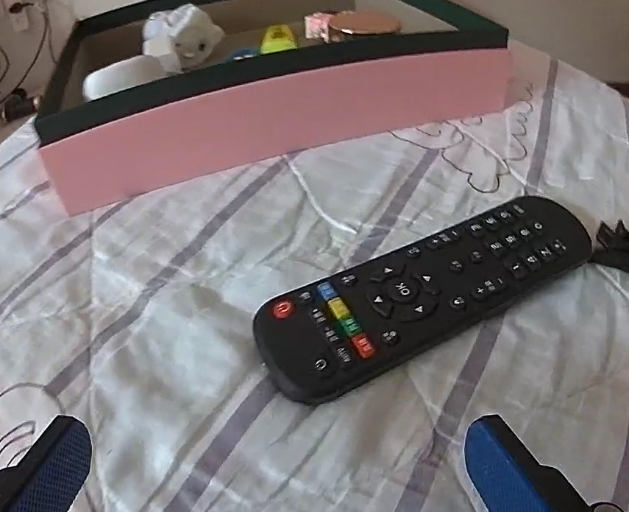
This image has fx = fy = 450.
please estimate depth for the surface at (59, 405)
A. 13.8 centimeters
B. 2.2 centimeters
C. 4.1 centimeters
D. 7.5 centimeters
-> A
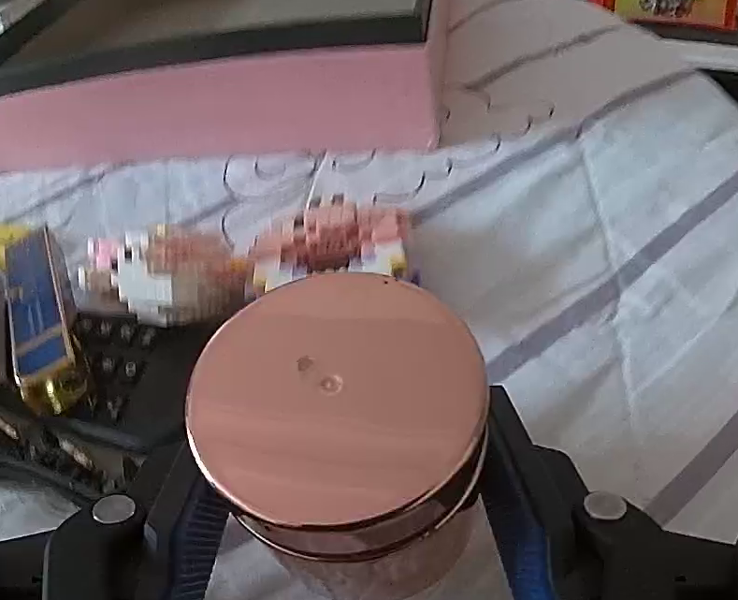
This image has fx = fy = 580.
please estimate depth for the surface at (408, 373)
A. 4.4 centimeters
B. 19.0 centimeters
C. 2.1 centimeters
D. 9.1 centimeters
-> D
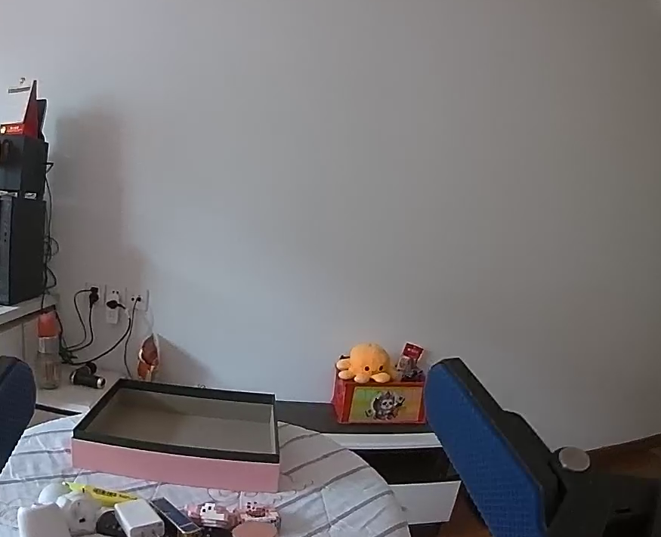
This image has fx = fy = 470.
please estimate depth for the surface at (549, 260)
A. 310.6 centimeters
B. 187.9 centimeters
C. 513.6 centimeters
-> B
